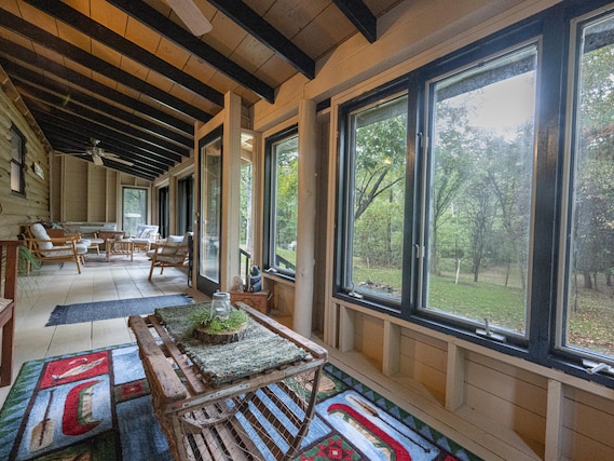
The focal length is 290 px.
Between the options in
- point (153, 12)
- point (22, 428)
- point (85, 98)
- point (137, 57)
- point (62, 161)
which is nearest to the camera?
point (22, 428)

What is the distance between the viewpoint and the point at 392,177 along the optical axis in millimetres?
2030

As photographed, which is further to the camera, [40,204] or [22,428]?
[40,204]

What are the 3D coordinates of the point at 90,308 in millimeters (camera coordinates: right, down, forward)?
(-2362, 848, 3212)

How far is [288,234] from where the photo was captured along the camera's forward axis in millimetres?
3085

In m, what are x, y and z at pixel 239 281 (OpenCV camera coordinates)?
(-0.63, 0.47, 2.70)

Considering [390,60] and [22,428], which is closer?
[22,428]

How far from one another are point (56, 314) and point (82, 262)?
11.8 ft

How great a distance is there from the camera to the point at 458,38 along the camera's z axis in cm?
154

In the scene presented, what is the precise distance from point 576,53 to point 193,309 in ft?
7.22

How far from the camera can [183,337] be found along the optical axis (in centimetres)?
131

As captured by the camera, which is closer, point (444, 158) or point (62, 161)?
point (444, 158)

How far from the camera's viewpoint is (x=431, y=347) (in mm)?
1764

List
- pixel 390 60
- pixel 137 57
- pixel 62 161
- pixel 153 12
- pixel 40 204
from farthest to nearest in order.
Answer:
pixel 62 161
pixel 40 204
pixel 137 57
pixel 153 12
pixel 390 60

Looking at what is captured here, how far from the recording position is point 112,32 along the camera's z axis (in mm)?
2559

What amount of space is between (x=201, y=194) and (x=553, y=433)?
4065 mm

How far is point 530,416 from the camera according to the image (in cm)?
134

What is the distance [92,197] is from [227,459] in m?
9.71

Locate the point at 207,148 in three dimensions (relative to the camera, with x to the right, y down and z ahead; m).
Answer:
(-1.32, -1.10, 3.90)

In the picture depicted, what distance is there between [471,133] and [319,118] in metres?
1.39

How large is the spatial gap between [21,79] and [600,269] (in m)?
6.10

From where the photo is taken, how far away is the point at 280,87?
9.35ft

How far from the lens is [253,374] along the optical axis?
1.03 m
